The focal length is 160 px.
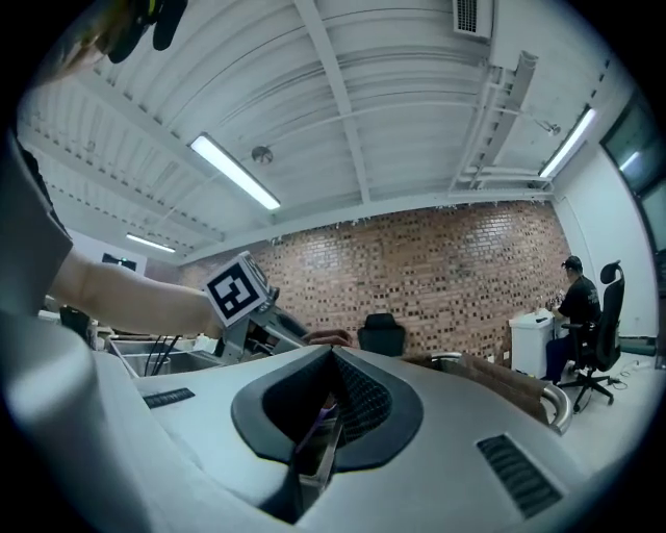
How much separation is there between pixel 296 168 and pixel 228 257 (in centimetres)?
318.2

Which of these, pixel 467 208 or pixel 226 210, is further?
pixel 226 210

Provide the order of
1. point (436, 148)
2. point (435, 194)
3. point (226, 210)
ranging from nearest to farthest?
point (436, 148), point (435, 194), point (226, 210)

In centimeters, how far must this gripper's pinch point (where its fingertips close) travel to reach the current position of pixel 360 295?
260.7

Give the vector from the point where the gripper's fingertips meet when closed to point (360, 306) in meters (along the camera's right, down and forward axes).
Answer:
(0.562, 0.562, 2.473)

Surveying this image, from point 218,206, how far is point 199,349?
366.1 centimetres

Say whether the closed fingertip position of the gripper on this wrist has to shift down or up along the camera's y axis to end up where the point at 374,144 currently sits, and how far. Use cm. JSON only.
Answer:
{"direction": "up", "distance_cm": 194.2}

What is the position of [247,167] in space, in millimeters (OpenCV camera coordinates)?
(-1358, -1744, 2225)

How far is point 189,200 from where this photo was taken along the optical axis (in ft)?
8.946

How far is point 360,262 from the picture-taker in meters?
2.759

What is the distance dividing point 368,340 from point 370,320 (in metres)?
0.316

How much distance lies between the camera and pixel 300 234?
3360 mm

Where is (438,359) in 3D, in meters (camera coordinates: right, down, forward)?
(0.457, 0.369, 0.519)

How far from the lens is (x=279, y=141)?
64.59 inches

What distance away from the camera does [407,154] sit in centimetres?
206.5

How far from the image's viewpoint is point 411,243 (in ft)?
8.298

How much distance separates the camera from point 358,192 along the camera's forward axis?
119.40 inches

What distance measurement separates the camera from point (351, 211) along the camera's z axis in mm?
3046

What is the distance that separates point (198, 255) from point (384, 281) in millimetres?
6135

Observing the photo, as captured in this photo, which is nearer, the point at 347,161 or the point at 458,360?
the point at 458,360

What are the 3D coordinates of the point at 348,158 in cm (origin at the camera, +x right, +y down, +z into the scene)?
(33.5, -181.4, 224.9)

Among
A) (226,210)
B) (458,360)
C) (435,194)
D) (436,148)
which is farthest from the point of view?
(226,210)

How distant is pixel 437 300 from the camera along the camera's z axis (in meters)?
2.182

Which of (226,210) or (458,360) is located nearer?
(458,360)

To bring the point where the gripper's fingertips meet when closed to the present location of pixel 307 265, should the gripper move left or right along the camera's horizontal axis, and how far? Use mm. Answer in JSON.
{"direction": "left", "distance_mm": 392}

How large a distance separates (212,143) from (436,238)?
3493 mm

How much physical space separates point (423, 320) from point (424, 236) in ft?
4.619
